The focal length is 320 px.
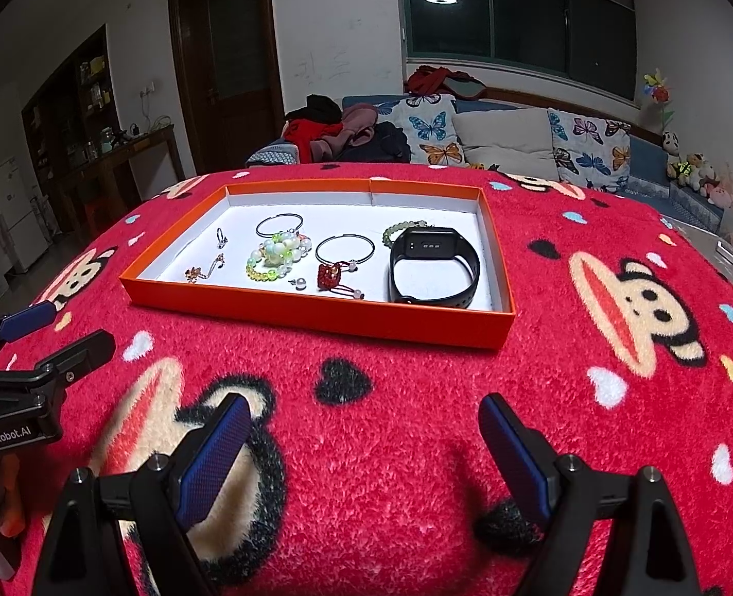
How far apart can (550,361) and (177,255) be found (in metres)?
0.339

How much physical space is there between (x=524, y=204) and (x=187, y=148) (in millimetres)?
2628

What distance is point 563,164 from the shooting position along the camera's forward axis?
1.383 m

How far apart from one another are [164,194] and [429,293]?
0.541m

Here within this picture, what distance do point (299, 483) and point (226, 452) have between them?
48 mm

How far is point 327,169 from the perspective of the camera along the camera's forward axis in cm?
45.8

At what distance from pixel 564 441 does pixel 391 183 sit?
27.6 centimetres

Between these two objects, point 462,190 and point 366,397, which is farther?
point 462,190

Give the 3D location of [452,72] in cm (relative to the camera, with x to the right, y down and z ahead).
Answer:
(51.7, -137.3, 150.5)

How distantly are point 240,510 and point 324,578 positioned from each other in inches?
1.90

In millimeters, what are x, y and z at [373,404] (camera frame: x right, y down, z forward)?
(4, 54, 155)

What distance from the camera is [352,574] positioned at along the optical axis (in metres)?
0.088

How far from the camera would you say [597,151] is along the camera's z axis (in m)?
1.294

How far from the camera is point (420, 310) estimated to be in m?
0.163

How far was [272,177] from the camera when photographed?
0.458m

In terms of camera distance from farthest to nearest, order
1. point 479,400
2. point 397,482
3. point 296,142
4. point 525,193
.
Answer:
point 296,142
point 525,193
point 479,400
point 397,482

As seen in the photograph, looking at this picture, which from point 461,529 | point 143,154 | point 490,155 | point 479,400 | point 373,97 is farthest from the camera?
point 143,154

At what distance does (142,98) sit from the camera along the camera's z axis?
174.4 cm

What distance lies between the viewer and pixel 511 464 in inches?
3.14

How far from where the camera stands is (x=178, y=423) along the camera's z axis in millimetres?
143

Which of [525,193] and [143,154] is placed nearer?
[525,193]

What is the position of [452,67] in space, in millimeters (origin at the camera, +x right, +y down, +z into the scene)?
(634, -1731, 1840)

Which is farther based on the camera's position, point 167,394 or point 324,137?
point 324,137
